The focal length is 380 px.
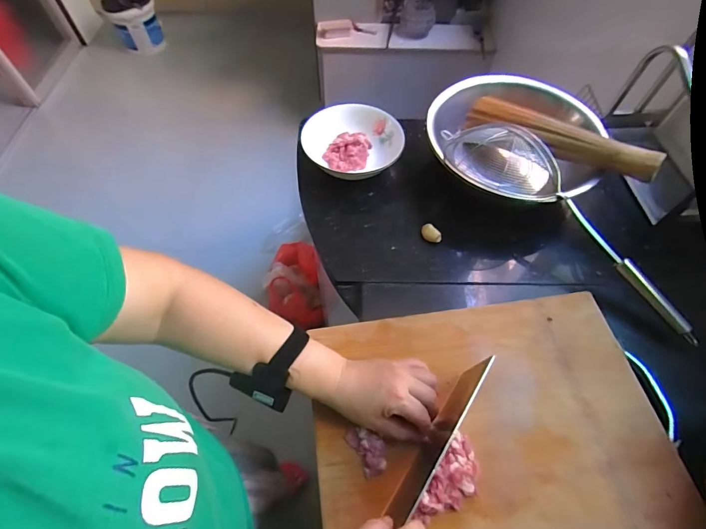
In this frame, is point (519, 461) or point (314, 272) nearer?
point (519, 461)

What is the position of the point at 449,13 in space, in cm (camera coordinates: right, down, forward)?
(39.1, -102.0, 153.3)

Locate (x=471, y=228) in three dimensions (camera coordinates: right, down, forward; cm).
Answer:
(19.2, -5.9, 61.3)

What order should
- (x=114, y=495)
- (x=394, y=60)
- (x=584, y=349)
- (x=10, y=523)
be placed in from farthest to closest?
(x=394, y=60), (x=584, y=349), (x=114, y=495), (x=10, y=523)

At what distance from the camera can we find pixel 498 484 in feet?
1.336

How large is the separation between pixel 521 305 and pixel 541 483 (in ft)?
0.692

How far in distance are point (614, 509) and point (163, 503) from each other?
1.440ft

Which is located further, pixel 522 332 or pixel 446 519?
pixel 522 332

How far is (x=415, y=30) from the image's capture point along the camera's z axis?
1.500 metres

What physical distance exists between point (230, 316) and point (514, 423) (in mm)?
343

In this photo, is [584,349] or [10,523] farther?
[584,349]

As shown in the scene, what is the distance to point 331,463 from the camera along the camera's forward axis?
0.417 m

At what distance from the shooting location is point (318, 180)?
2.178 feet

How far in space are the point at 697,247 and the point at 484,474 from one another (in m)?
0.468

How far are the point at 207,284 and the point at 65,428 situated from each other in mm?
204

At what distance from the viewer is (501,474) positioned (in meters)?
0.412

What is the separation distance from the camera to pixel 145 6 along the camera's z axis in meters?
2.203

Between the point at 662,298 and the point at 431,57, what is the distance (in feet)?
4.608

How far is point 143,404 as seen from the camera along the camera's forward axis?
0.224 metres

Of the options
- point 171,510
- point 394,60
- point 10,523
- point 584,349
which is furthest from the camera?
point 394,60

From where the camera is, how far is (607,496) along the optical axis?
0.399 metres

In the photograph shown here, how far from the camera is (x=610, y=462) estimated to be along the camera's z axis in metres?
0.417

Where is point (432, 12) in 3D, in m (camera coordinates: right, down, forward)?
(0.309, -0.978, 1.465)
